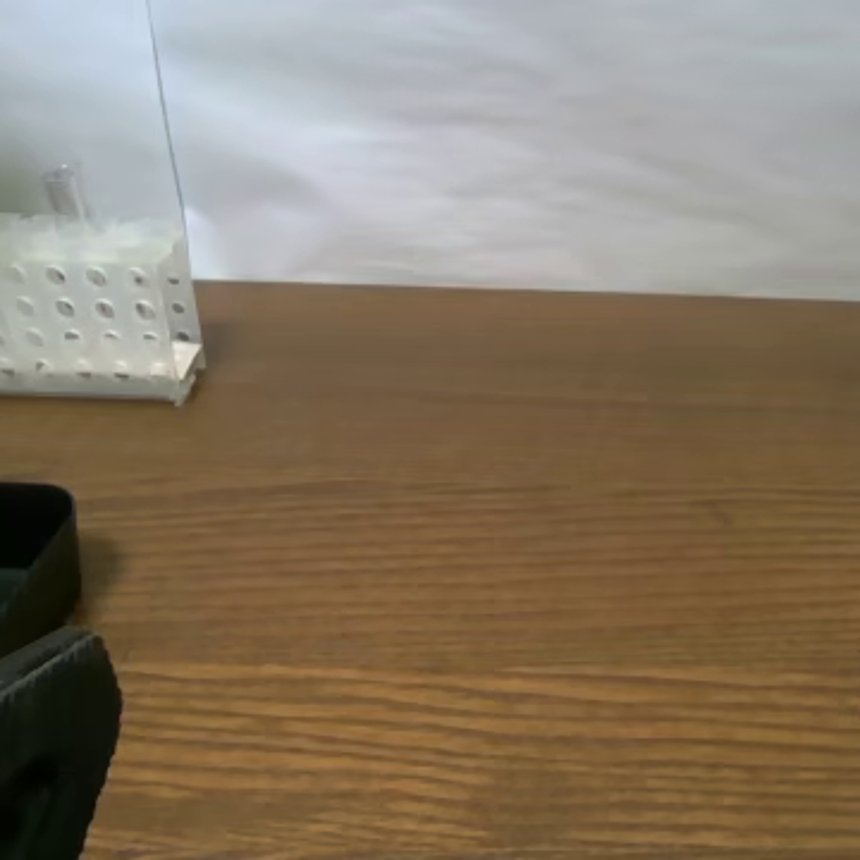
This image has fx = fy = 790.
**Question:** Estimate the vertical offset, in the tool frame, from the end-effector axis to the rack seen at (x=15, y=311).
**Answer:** 6.9 cm down

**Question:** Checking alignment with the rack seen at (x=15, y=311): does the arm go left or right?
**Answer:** left

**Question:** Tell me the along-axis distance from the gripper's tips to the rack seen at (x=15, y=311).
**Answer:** 33.6 cm

